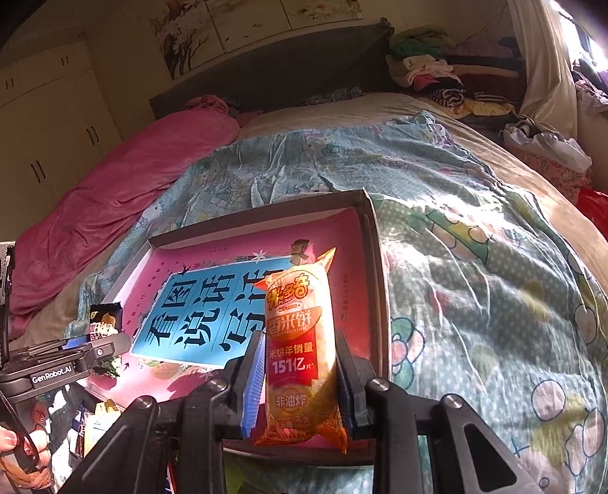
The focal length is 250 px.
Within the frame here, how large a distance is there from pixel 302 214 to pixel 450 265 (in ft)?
0.512

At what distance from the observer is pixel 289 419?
8.0 cm

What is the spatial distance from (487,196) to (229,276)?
1.001ft

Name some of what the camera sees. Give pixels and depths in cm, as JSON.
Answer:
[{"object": "rice cracker packet", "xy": [302, 346], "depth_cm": 9.6}, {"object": "patterned quilt", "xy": [484, 273], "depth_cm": 15.0}]

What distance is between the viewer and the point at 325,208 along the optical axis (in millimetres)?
256

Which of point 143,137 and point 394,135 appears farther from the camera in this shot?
point 143,137

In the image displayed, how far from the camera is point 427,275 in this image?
17.0 centimetres

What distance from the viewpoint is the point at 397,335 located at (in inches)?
5.76

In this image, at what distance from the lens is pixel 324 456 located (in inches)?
3.05

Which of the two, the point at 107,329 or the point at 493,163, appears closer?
the point at 107,329

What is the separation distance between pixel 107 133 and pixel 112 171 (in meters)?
2.315

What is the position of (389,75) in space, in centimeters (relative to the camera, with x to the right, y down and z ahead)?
(62.9, -128.4, 144.4)

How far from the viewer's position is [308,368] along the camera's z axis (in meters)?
0.090

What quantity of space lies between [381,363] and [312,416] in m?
0.045

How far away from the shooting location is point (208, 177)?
57.2 cm

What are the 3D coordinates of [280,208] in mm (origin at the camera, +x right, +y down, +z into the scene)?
(-25, -41, 266)

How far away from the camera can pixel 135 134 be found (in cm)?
69.0

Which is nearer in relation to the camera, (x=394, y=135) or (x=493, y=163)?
(x=493, y=163)
